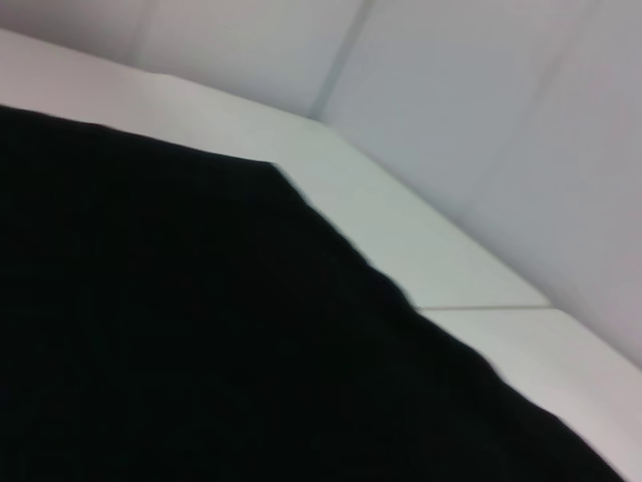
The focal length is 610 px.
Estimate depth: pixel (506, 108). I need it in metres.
approx. 1.041 m
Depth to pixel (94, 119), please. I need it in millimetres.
approx. 671 mm
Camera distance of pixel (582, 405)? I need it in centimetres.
approx. 65.5 cm
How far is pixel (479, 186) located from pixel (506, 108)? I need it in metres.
approx. 0.136 m
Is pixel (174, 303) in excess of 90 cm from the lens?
no
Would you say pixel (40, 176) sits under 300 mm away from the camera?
no
